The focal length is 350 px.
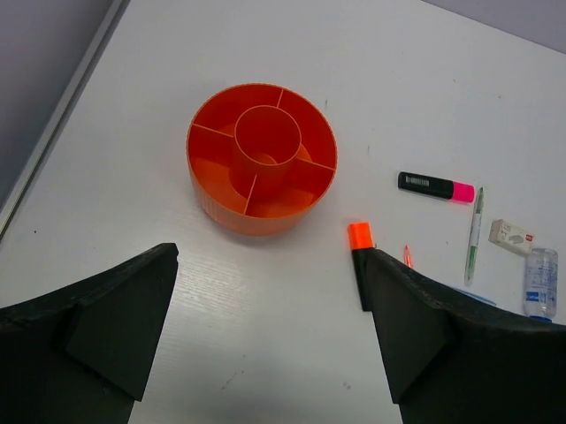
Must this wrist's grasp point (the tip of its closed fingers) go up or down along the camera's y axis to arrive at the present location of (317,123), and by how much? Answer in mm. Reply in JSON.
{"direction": "up", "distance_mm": 114}

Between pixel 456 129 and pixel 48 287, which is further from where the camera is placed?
pixel 456 129

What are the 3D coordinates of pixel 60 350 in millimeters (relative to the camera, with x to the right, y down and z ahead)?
(-48, 29, 74)

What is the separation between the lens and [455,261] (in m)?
0.45

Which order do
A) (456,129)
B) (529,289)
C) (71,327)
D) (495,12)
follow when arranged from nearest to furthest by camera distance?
(71,327), (529,289), (456,129), (495,12)

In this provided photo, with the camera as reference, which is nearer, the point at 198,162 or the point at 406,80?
the point at 198,162

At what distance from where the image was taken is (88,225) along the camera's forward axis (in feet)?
1.24

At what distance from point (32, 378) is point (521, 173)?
0.61 meters

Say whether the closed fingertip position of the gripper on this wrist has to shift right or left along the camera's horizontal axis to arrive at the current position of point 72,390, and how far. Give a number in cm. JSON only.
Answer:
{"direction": "left", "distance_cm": 4.2}

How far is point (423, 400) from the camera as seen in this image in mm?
87

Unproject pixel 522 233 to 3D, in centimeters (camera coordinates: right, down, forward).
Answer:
(32.2, 2.5, 46.3)

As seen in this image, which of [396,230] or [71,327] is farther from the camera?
[396,230]

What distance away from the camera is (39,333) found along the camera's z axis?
6.7 centimetres

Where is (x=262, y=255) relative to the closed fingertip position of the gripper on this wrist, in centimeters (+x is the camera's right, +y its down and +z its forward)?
(-1.8, 3.0, 25.4)

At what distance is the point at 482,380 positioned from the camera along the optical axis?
62 millimetres

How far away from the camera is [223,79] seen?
18.20 inches

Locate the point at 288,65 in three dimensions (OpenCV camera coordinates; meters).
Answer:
(0.008, -0.211, 0.489)

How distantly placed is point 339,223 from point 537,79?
45.1cm

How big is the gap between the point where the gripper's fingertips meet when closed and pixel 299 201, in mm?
241

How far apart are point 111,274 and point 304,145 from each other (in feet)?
1.03

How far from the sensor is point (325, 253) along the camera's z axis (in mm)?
418

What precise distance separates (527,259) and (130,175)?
0.52 meters

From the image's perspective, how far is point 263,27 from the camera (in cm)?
50.0

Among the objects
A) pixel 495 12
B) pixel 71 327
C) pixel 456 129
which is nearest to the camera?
pixel 71 327

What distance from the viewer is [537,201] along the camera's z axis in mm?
502

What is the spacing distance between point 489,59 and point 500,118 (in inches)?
4.43

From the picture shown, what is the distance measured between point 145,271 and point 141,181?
0.31 metres
